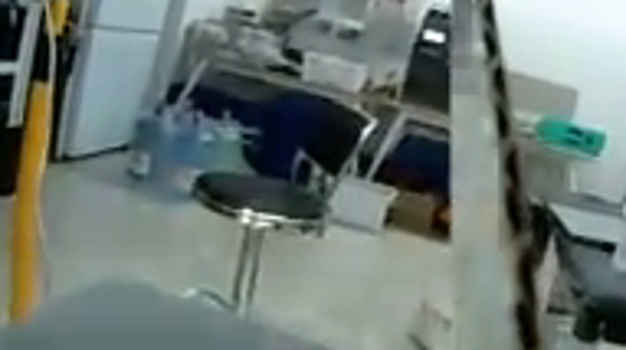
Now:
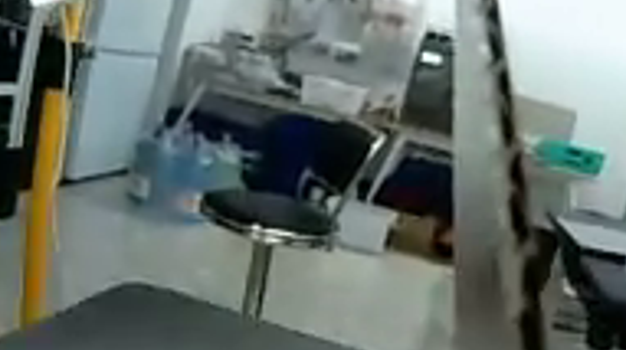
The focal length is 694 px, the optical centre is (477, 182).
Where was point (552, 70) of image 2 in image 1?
[554, 49]
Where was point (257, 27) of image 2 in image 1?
[259, 3]
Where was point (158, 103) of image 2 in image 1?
[160, 79]
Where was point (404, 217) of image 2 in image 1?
[404, 195]
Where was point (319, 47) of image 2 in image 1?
[321, 23]
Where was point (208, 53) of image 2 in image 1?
[210, 30]
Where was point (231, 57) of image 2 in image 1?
[233, 33]
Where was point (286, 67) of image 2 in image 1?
[288, 43]
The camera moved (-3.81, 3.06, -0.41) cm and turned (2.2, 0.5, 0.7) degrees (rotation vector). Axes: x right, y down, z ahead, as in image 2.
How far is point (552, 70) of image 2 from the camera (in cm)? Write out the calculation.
Match in image 1: (554, 49)
Lens distortion: small
Without the rotation = (554, 49) rotated by (-2.2, -0.5, -0.7) degrees = (546, 76)
Shift in x = 546 − 552 = -6 px, too small to triangulate
Estimated depth ≈ 476.4 cm
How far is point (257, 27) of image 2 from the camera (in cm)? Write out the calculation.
Match in image 1: (259, 3)
Lens distortion: too large to triangulate
Estimated depth ≈ 487.2 cm
